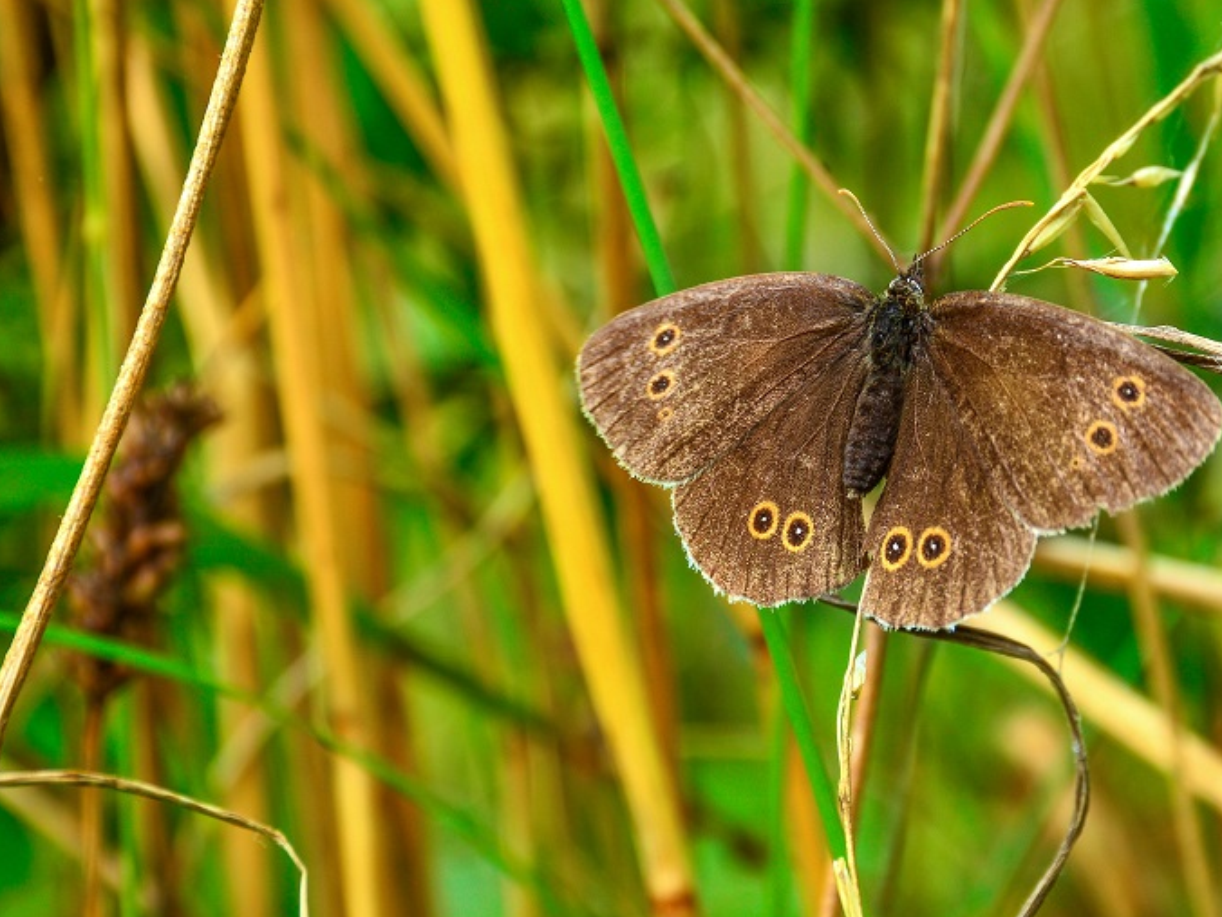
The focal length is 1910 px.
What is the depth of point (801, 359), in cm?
14.5
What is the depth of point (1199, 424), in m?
0.12
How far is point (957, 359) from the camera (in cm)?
13.7
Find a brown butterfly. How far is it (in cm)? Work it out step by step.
Location: (893, 418)
Edge pixels: (590, 418), (1208, 445)
Size in the image = sqrt((1208 - 590)**2 + (445 - 418)**2) = 619 px
Physical size ~ 4.2 cm
Distance from the camera = focal length * physical size / size in the image = 1910 * 4.2 / 619 = 13.0 cm
